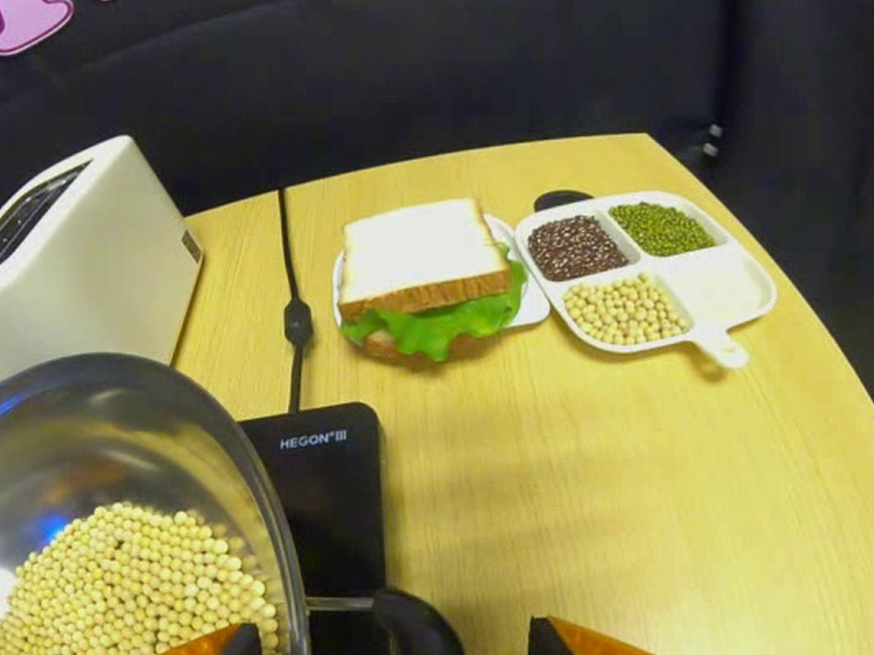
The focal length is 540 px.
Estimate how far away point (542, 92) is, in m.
0.567
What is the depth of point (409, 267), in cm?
31.0
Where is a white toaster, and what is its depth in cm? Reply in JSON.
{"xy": [66, 282], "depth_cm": 26.9}
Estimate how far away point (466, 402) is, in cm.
29.6
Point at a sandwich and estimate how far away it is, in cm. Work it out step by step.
Position in the image: (432, 282)
Edges: (339, 297), (525, 268)
Span in the image = √((525 − 339)² + (297 − 268)²) = 188 px
True span ≈ 11.0 cm
Distance = focal length × true span ÷ span in the image = 540 × 11.0 ÷ 188 = 31.6 cm
